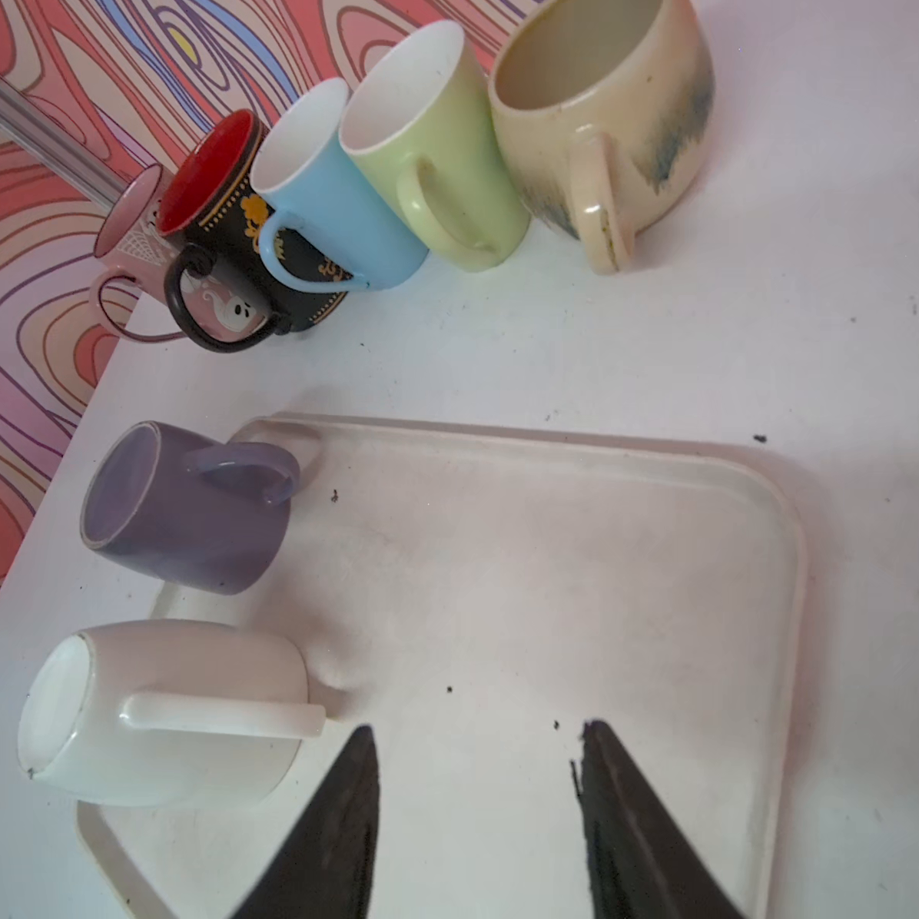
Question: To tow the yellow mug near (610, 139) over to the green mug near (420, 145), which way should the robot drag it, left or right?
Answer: left

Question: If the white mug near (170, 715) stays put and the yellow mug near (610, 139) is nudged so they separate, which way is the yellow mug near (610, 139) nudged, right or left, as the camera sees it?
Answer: right

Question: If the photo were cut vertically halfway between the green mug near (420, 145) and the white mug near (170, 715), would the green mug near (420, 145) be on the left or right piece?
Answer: right

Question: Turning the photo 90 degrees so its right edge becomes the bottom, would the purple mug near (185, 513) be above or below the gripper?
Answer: above

